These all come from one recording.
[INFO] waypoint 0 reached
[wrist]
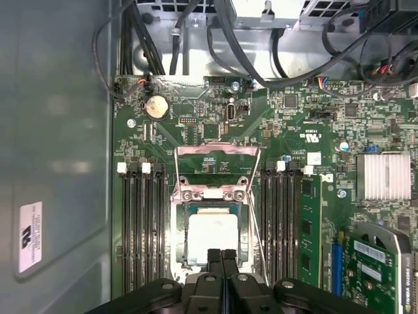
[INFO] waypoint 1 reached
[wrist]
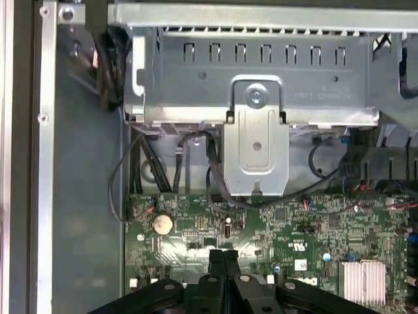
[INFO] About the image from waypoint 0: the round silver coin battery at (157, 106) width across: 2.1 centimeters
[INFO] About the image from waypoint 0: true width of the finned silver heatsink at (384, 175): 4.7 centimeters
